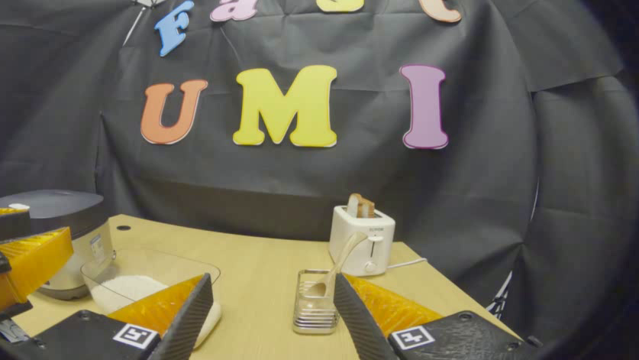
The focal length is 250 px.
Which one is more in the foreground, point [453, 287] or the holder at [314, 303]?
the holder at [314, 303]

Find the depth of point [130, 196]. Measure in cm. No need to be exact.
~88 cm

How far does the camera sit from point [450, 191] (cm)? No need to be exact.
~76 cm

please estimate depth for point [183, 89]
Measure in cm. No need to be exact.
~86 cm

